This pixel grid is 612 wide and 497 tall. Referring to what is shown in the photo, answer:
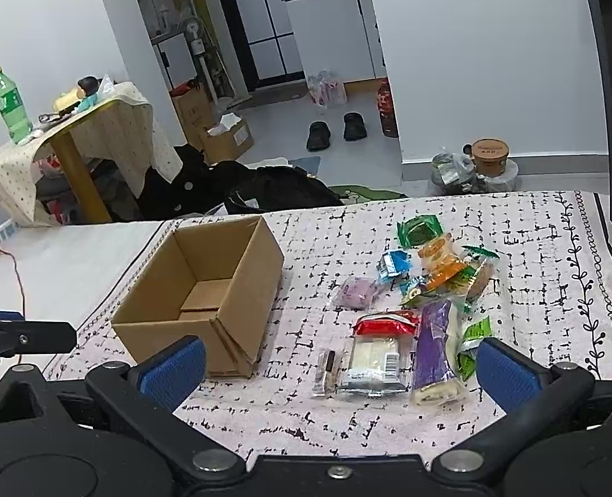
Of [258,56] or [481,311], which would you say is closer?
[481,311]

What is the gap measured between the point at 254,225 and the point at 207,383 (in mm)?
223

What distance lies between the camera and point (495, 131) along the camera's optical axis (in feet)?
4.65

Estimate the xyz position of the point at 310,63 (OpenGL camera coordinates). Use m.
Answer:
(0.015, 1.260, -2.677)

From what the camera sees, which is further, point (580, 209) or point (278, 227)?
point (278, 227)

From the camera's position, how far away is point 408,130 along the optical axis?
60.45 inches

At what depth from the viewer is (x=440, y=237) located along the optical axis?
1.681ft

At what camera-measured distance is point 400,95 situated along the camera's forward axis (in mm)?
1455

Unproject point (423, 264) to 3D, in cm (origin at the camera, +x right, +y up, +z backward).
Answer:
(14.0, -1.9, -49.1)

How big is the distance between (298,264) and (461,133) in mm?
1127

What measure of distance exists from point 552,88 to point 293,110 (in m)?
1.85

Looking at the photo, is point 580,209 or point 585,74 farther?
point 585,74

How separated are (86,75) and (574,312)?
212.1cm

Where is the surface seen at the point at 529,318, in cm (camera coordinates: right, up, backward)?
(24.3, -7.8, -41.1)

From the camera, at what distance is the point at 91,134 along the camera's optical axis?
1.44 m

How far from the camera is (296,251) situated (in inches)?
25.69

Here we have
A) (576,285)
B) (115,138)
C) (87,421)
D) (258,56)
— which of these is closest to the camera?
(87,421)

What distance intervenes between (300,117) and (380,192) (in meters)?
1.19

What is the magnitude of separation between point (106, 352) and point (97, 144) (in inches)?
46.21

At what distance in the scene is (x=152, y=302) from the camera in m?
0.55

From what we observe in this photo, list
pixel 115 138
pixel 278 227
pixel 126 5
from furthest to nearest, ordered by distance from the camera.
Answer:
pixel 126 5 > pixel 115 138 > pixel 278 227

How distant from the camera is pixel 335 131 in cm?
222.2

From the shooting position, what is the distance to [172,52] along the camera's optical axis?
278.8cm
